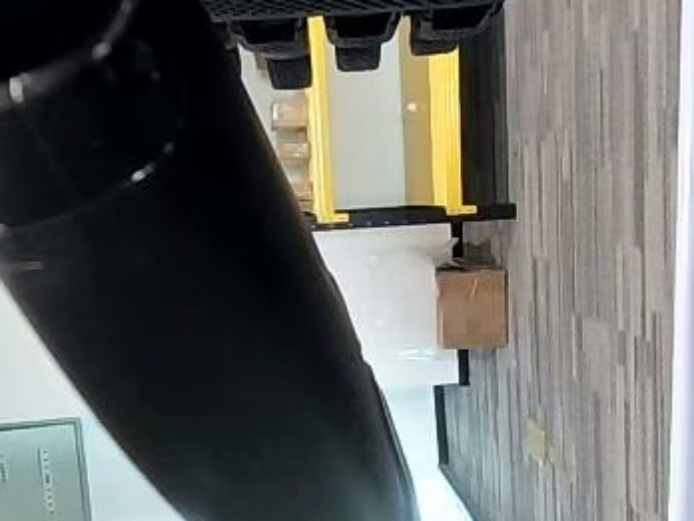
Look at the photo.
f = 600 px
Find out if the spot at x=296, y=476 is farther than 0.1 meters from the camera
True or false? false
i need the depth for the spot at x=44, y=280 approx. 5.8 centimeters
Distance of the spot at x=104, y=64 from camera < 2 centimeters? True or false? false
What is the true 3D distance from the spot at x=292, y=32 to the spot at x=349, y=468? approx. 10.5 centimeters
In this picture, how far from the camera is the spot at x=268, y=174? approx. 6.5 centimeters
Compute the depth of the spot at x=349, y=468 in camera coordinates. approx. 8.5 centimeters
